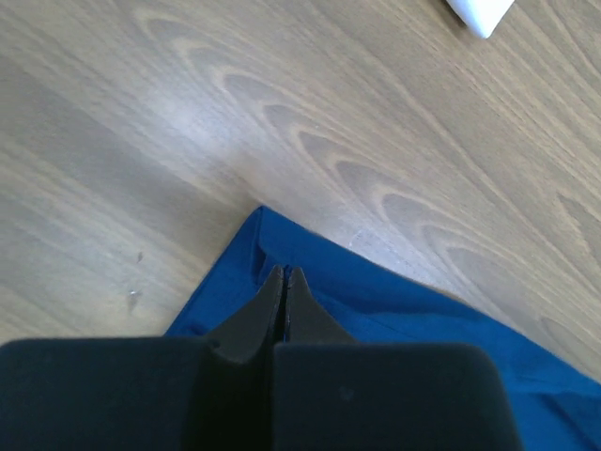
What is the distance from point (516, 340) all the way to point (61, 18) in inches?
13.06

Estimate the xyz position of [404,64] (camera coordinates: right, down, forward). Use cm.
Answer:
(5.9, -9.6, 21.3)

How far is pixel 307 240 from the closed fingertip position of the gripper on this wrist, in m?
0.069

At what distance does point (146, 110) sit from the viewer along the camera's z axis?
0.622ft

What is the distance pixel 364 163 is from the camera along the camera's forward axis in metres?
0.217

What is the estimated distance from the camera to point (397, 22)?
8.21 inches

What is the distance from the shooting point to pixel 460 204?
234 millimetres

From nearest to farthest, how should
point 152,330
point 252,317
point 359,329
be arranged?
point 252,317
point 152,330
point 359,329

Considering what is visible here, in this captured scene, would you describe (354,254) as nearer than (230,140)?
No

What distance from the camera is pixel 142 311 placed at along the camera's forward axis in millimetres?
204

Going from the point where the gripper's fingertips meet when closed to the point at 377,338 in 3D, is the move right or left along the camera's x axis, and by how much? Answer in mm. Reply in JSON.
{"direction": "right", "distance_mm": 54}

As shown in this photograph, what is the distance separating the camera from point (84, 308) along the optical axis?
0.198 m

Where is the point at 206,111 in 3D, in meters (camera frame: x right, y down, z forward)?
(-0.052, -0.063, 0.195)

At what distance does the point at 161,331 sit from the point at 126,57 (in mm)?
147

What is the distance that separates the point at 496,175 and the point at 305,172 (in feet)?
0.413

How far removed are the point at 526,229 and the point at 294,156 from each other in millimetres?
166

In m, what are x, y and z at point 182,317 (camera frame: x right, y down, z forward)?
(-0.068, 0.049, 0.208)

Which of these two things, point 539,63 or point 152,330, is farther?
point 539,63

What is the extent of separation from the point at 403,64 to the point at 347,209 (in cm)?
9.1

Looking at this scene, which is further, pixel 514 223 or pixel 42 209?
pixel 514 223

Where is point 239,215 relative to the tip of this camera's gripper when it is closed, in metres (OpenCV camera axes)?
(-0.029, -0.027, 0.058)

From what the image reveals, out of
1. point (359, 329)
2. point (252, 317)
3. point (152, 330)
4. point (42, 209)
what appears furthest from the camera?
point (359, 329)

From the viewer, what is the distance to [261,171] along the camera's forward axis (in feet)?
0.675

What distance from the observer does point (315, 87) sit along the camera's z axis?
20.5 centimetres

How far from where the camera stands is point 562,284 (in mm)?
259

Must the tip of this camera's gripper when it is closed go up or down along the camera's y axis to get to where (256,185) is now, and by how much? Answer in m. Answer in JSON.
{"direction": "up", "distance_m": 0.044}

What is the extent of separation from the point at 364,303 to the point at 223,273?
8.8 cm
